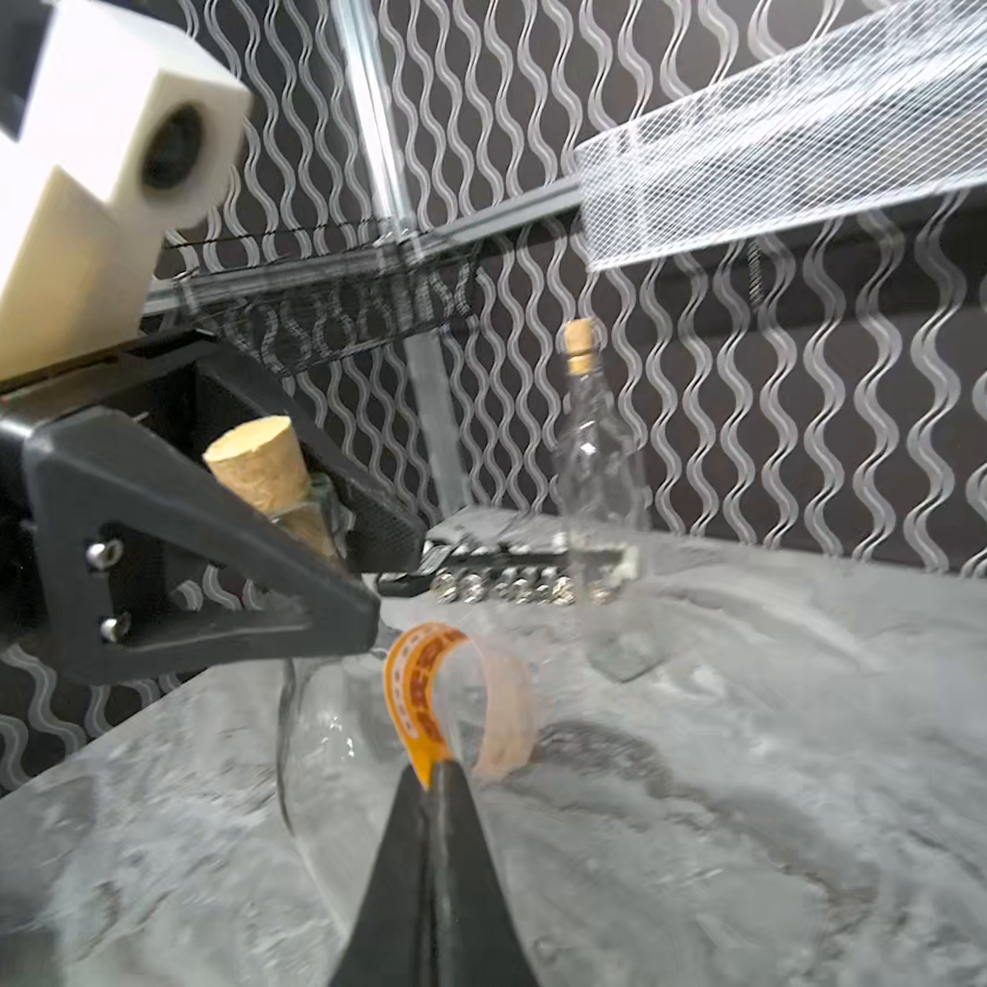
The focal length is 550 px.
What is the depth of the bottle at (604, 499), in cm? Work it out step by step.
True size: about 6.5 cm
Edges: (560, 506), (645, 494)
Size in pixels = sqrt((645 - 560)^2 + (506 - 494)^2) = 86 px
Depth = focal length * true size / size in pixels = 550 * 6.5 / 86 = 41.6 cm
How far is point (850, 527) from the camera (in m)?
0.573
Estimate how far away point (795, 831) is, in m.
0.320
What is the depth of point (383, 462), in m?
0.879
